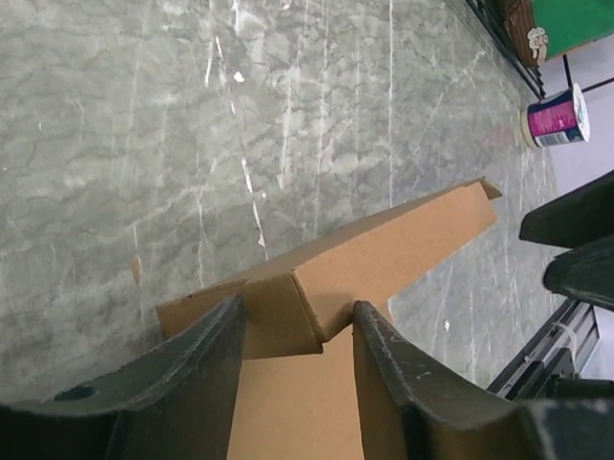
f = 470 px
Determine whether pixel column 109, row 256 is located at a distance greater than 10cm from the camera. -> yes
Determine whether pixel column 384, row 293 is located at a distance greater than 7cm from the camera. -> yes
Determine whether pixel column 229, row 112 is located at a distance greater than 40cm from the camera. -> no
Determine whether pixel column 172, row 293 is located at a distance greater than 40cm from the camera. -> no
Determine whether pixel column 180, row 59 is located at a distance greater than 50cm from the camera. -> no
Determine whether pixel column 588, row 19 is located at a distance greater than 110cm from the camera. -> no
